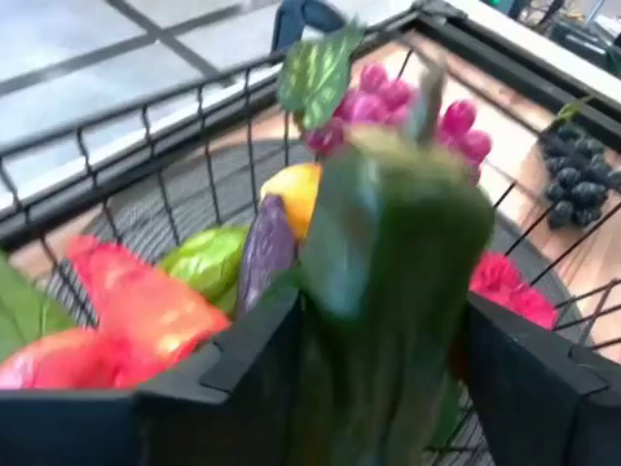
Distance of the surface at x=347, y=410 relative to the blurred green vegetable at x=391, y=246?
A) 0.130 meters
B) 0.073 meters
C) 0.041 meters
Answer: C)
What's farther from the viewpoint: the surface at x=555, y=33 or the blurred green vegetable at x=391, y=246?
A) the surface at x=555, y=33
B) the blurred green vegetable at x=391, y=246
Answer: A)
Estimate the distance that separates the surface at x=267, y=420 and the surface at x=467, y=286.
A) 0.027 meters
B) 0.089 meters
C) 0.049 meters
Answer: C)
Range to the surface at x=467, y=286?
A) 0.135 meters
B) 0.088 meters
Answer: B)
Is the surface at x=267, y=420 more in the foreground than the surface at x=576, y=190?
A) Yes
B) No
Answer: A)
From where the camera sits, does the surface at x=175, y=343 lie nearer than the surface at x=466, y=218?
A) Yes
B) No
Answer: B)
